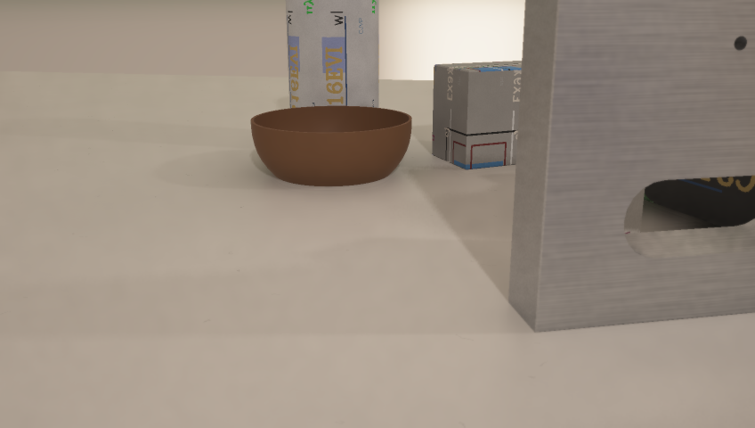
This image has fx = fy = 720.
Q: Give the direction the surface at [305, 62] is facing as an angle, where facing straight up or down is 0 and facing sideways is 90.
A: About 90 deg
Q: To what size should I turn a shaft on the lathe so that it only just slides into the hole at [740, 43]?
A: About 0.2 inches
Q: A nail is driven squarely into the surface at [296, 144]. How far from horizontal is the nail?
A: About 5 deg
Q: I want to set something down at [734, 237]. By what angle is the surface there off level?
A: About 0 deg
